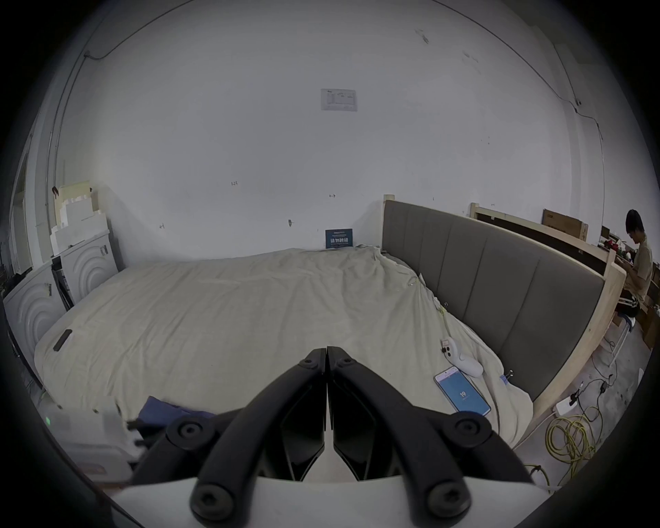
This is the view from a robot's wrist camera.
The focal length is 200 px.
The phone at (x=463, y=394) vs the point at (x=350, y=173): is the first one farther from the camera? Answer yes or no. no
